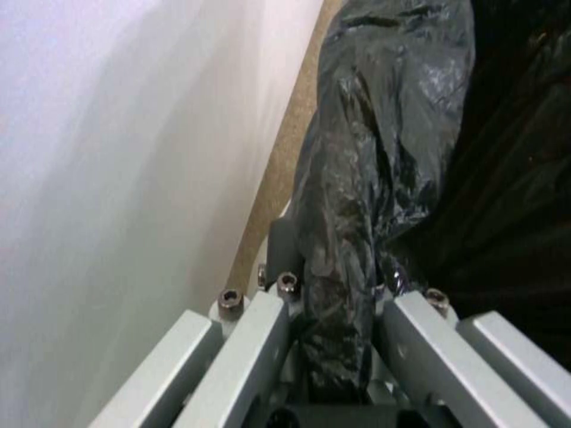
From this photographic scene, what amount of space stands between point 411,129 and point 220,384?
3.35 inches

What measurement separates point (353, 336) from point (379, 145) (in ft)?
0.156

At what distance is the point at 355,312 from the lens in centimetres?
8.8

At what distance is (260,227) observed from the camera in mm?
500

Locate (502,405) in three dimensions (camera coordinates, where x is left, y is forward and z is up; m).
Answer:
(-0.046, 0.061, -0.030)

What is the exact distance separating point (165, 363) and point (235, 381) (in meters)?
0.020

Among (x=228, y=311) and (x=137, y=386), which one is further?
(x=228, y=311)

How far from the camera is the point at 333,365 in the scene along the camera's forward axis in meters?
0.088

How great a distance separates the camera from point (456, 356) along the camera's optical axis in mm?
70

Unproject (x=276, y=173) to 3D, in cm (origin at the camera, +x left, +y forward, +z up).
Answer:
(1.7, 53.8, 5.8)

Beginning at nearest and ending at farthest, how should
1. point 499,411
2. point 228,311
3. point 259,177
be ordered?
point 499,411, point 228,311, point 259,177

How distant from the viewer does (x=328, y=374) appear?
0.088 metres

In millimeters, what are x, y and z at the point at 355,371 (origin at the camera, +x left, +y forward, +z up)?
(-21, 87, -35)

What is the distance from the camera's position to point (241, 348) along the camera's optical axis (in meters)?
0.077

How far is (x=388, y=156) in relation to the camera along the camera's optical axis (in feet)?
0.322

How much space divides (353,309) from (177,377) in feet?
0.168

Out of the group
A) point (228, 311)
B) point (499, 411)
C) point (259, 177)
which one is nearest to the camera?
point (499, 411)

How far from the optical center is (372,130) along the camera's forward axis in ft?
0.319

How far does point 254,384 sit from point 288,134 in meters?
0.519

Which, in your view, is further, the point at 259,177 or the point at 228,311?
the point at 259,177

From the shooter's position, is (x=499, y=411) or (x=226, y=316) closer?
(x=499, y=411)

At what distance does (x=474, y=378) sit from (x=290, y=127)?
53.7 cm

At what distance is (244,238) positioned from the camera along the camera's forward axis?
1.602 ft
